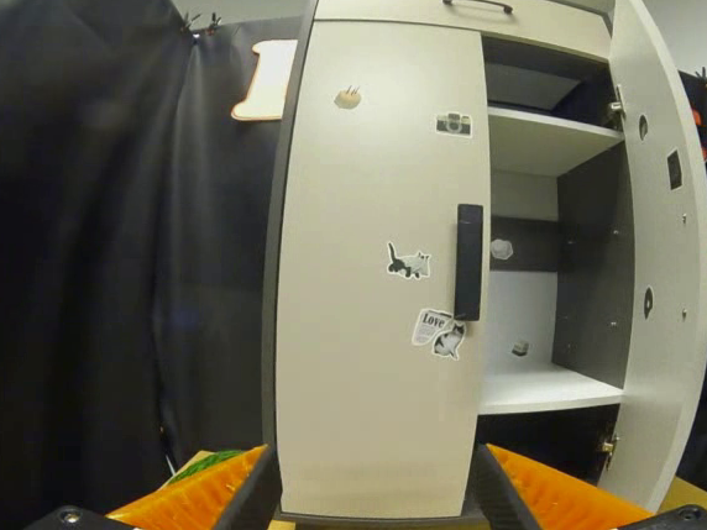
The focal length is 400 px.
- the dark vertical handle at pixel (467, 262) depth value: 41.0cm
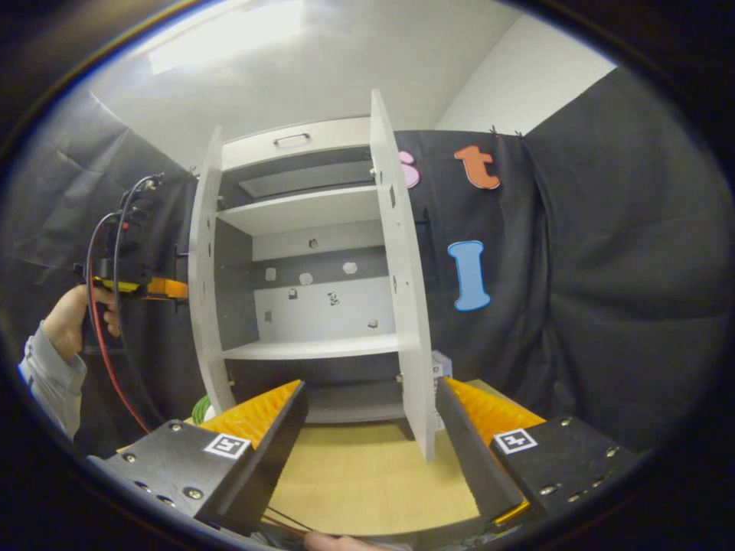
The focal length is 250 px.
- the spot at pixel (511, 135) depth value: 94.8cm
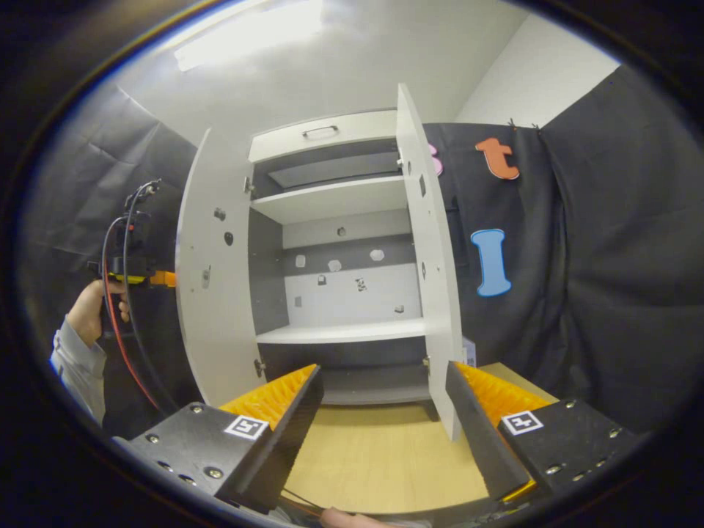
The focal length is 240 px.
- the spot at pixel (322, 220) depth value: 92.2cm
